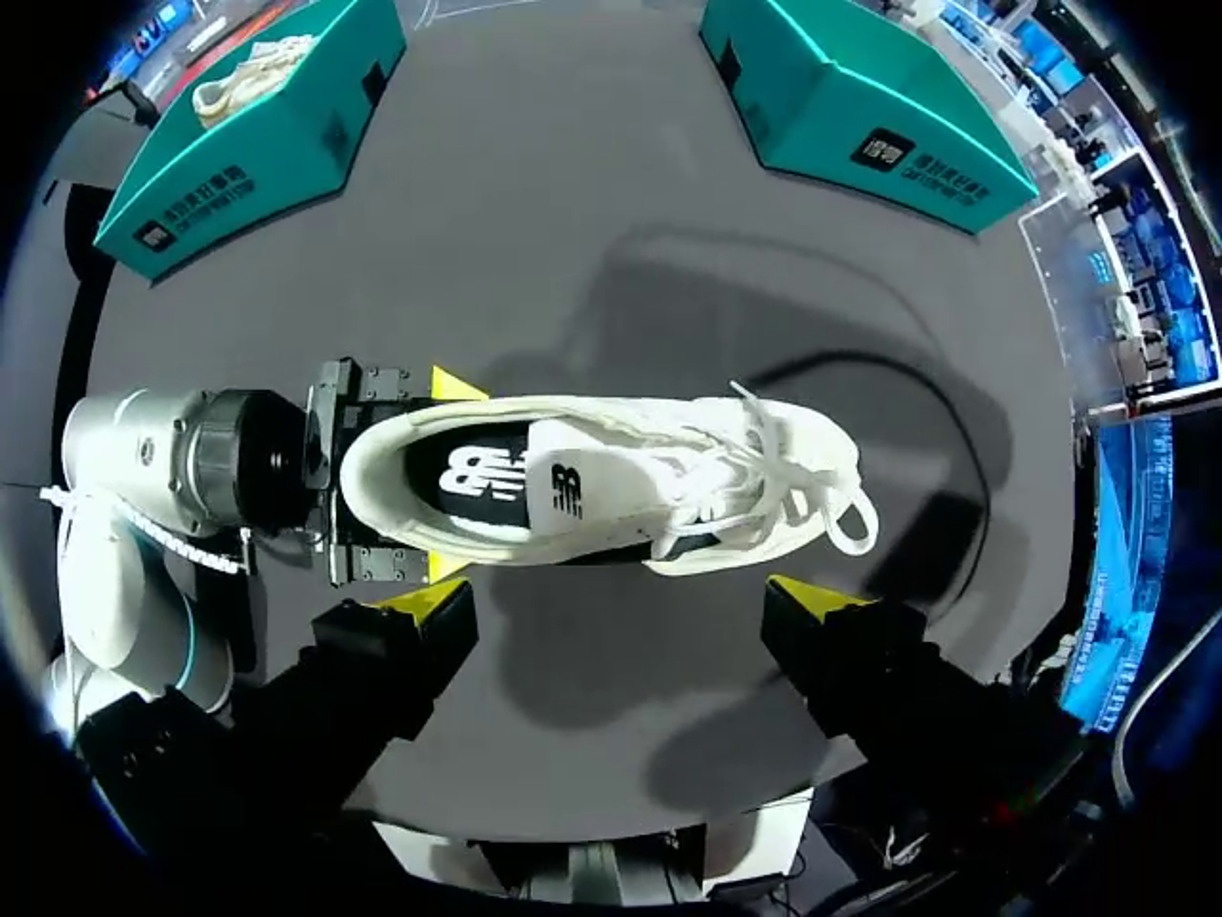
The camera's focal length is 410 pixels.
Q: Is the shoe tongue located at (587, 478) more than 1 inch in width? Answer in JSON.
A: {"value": true}
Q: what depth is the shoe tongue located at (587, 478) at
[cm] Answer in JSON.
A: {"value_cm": 16.8}
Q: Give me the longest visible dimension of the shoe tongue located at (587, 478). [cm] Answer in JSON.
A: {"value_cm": 6.7}
